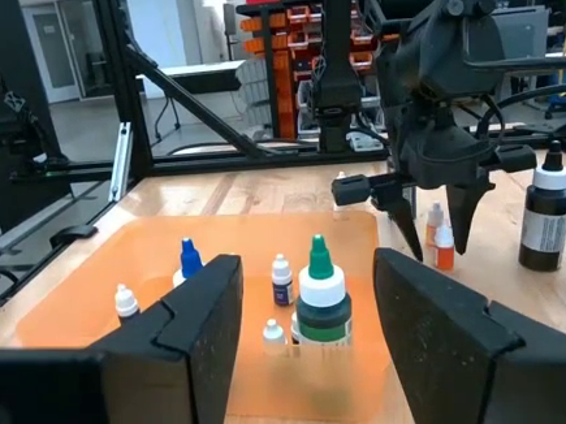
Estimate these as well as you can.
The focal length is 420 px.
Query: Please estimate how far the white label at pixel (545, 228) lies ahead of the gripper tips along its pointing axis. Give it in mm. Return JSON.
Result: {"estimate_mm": 245}
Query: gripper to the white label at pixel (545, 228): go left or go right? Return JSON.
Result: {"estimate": "right"}
